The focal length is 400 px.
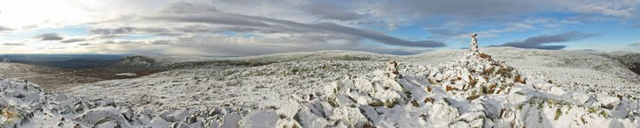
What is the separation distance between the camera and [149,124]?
38.8 ft

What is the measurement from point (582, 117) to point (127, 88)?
31.2 m

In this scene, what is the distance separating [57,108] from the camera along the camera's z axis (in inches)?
611

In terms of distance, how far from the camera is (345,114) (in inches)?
483

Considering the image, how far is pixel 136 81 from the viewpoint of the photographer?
37.0 m

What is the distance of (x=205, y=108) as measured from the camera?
2130 centimetres

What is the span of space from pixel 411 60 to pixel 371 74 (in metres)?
64.2

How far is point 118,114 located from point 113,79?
31089 millimetres

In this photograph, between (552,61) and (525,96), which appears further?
(552,61)

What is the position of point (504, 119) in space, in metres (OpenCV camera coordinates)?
(5.35, 1.63, 12.42)

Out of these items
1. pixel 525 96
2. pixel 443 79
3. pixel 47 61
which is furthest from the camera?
pixel 47 61

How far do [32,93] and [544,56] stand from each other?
3113 inches

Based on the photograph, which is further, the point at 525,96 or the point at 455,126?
the point at 525,96

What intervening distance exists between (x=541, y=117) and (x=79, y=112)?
16560mm

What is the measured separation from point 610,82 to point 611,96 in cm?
3328

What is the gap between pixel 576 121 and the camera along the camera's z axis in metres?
11.3

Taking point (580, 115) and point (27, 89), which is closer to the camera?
point (580, 115)

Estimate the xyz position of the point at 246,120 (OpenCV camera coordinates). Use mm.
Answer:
(-2178, 1632, 11453)

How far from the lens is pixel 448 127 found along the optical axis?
11.6 metres

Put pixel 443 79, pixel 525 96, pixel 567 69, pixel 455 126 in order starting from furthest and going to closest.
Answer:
1. pixel 567 69
2. pixel 443 79
3. pixel 525 96
4. pixel 455 126

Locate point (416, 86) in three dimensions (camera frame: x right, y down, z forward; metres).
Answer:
(3.57, 0.84, 15.65)

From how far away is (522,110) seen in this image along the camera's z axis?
12.4 metres

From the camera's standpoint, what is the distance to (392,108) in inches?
535
